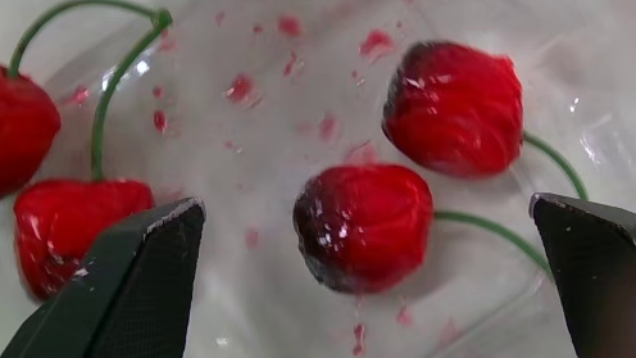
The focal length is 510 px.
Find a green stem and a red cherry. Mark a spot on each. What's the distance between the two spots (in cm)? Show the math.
Green stem: at (89, 0), depth ≈ 12.5 cm
Red cherry: at (363, 218), depth ≈ 10.3 cm
Offset in the image plane ≈ 8.5 cm
Depth offset = 12.5 − 10.3 = 2.2 cm
Total distance = √(offset in the image plane² + depth offset²) = √(8.5² + 2.2²) = 8.8 cm
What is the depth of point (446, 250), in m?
0.121
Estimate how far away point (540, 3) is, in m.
0.124
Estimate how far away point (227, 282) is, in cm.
12.3
